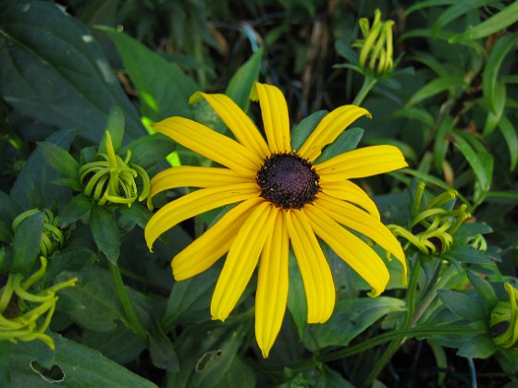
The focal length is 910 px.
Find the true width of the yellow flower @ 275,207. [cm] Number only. 7.4
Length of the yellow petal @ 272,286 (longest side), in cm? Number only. 3.5
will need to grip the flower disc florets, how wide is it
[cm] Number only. 1.6
